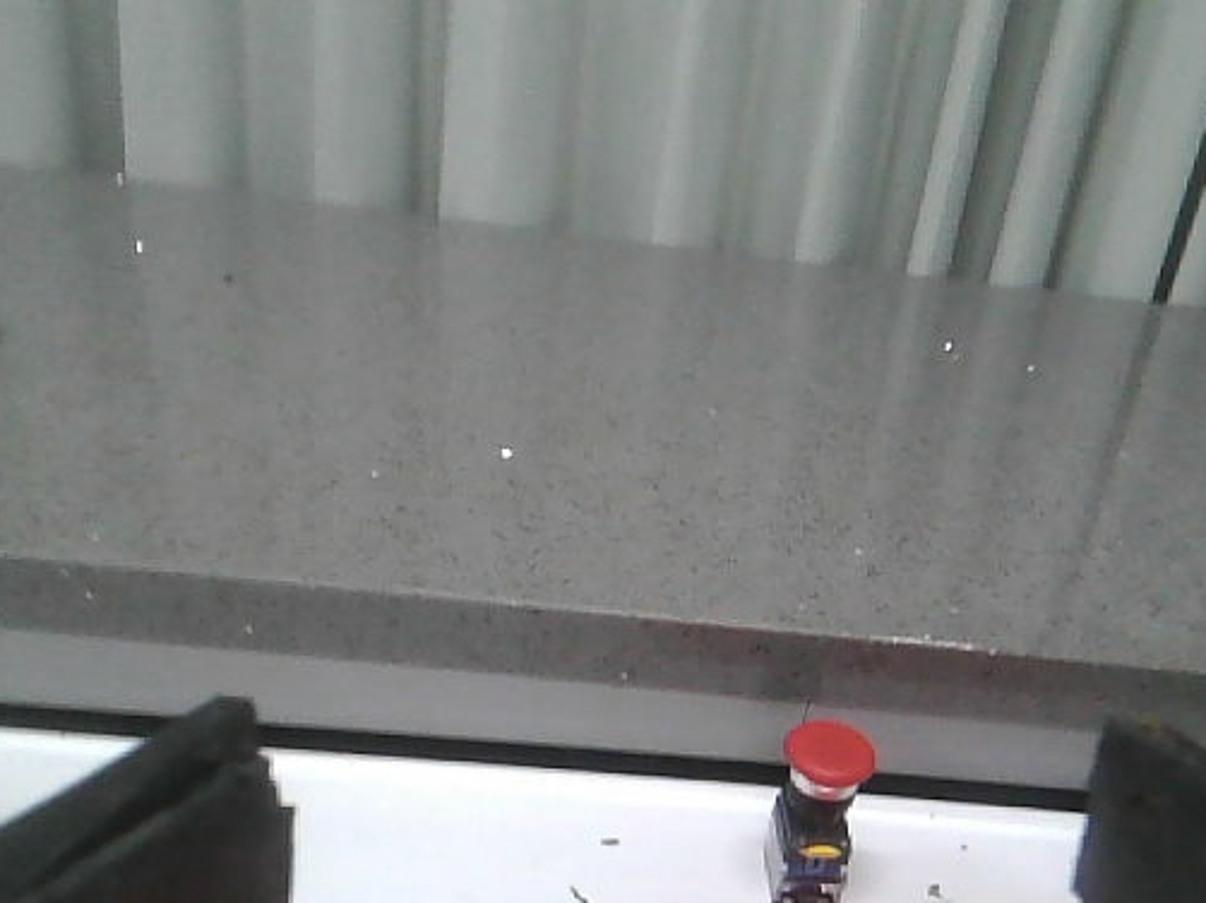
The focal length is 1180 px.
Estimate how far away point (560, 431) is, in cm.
69.3
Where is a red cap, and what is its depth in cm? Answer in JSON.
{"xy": [830, 755], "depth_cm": 49.3}
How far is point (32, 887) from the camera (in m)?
0.069
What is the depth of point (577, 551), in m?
0.574
